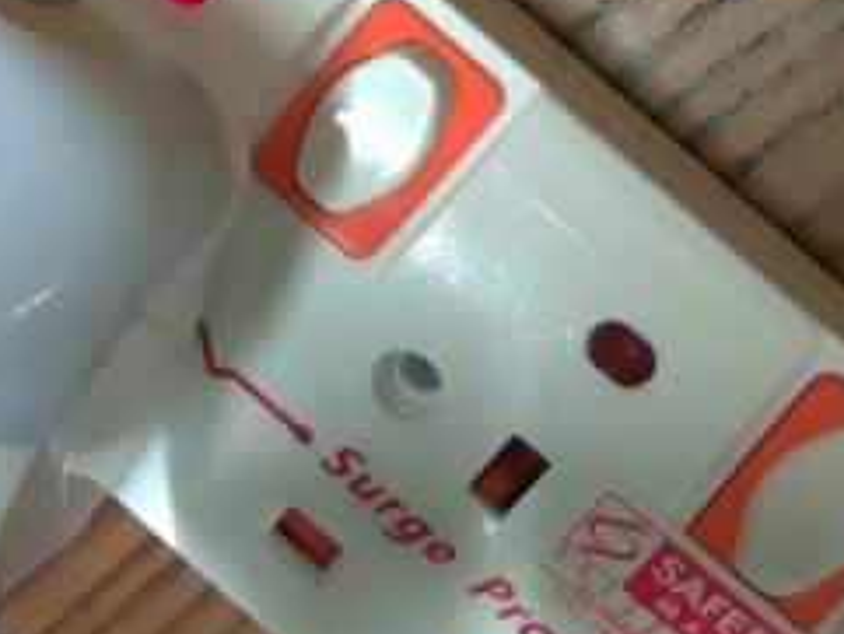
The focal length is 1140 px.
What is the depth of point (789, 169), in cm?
12.3
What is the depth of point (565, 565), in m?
0.110
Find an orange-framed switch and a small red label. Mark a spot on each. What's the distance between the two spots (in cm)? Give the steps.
Orange-framed switch: pixel (397, 103), depth: about 10.7 cm
Small red label: pixel (684, 593), depth: about 10.8 cm
Offset in the image plane: about 5.4 cm
Depth offset = 10.8 - 10.7 = 0.1 cm
Total distance = sqrt(offset in the image plane^2 + depth offset^2) = sqrt(5.4^2 + 0.1^2) = 5.4 cm
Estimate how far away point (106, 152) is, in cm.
8.3
